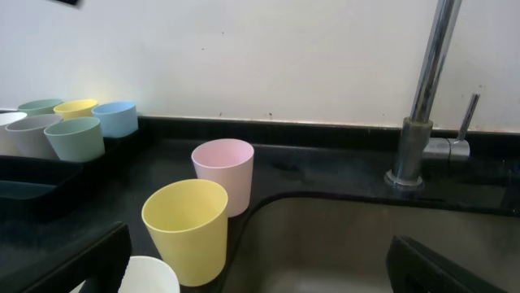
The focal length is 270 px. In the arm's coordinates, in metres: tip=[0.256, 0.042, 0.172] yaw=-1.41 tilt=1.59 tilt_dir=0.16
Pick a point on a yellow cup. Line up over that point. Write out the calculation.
Yellow cup: at (184, 215)
Spot straight below the gripper: below the picture
Error right in the picture ≈ -0.089 m
Error up in the picture ≈ 0.145 m
Picture right, in the arm's axes = (cos(yaw), sin(yaw)) = (cos(-1.41), sin(-1.41)) = (0.160, -0.987)
Picture up, in the arm's axes = (-sin(yaw), cos(yaw)) = (0.987, 0.160)
Move = error right × picture right + error up × picture up = -0.089 × (0.160, -0.987) + 0.145 × (0.987, 0.160) = (0.129, 0.111) m
New position = tip + move = (0.256, 0.042) + (0.129, 0.111) = (0.385, 0.153) m
Distance to move = √(0.129² + 0.111²) = 0.170 m
Lined up already (within 0.02 m)? 0.170 ≥ 0.02, so no
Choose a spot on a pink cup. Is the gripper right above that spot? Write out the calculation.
Pink cup: at (223, 155)
Spot straight below the gripper: below the picture
Error right in the picture ≈ -0.062 m
Error up in the picture ≈ 0.254 m
Picture right, in the arm's axes = (cos(yaw), sin(yaw)) = (cos(-1.41), sin(-1.41)) = (0.160, -0.987)
Picture up, in the arm's axes = (-sin(yaw), cos(yaw)) = (0.987, 0.160)
Move = error right × picture right + error up × picture up = -0.062 × (0.160, -0.987) + 0.254 × (0.987, 0.160) = (0.241, 0.102) m
New position = tip + move = (0.256, 0.042) + (0.241, 0.102) = (0.497, 0.144) m
Distance to move = √(0.241² + 0.102²) = 0.262 m
Lined up (within 0.02 m)? 0.262 ≥ 0.02, so no
